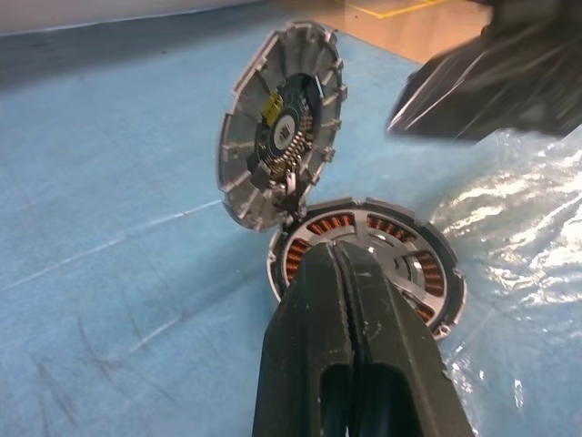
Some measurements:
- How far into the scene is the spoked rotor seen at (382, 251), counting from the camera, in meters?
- ~0.183 m
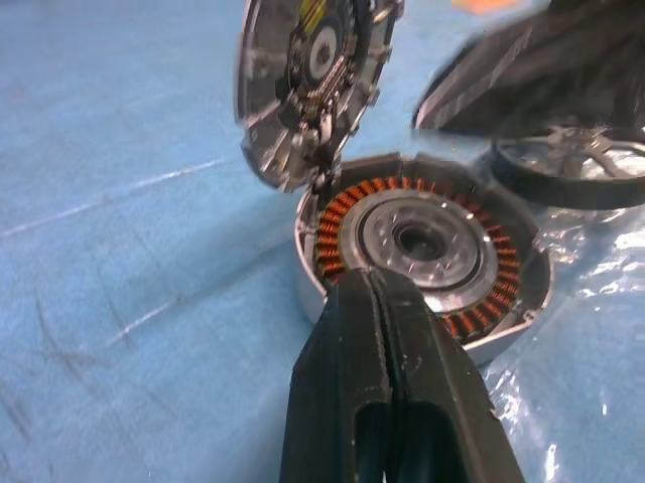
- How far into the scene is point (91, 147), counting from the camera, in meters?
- ~0.211 m
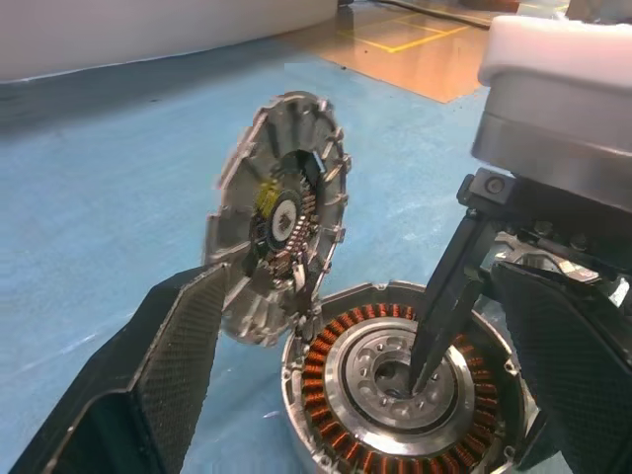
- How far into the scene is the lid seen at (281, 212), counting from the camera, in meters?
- ~0.138 m
